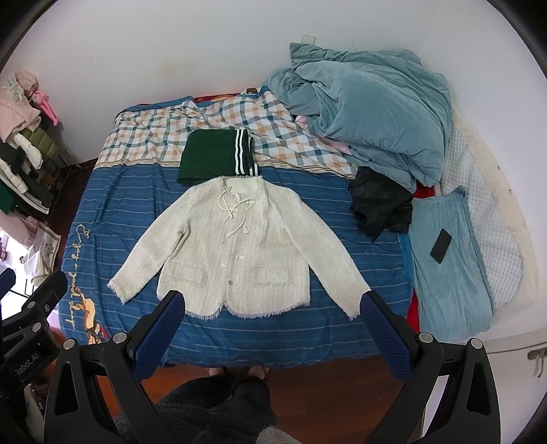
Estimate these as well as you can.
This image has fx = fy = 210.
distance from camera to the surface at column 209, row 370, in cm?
82.8 cm
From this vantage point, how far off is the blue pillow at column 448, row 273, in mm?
573 mm
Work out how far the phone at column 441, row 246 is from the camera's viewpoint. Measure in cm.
61.7 cm
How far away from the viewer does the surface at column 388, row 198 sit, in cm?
69.3 cm
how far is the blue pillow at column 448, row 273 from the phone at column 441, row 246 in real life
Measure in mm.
108 mm
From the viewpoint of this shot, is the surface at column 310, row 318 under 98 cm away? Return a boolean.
true
